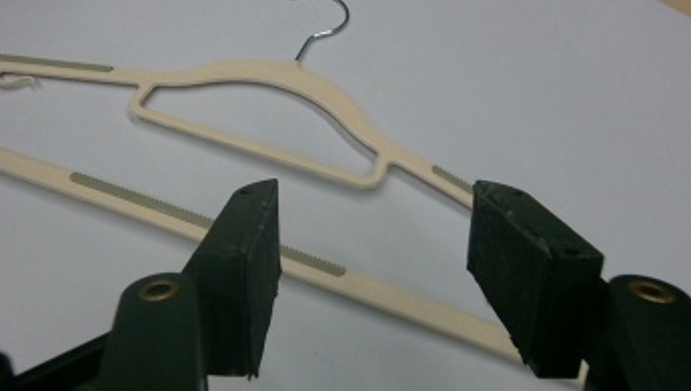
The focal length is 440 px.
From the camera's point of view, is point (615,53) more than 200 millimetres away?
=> Yes
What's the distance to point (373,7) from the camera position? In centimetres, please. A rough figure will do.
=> That's 32 centimetres.
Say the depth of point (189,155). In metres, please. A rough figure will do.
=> Roughly 0.24 metres from the viewpoint.
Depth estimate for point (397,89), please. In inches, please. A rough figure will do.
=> Point (397,89) sits about 11 inches away.
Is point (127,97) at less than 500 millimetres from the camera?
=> Yes
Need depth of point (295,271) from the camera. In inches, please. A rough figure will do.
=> I'd estimate 8 inches.
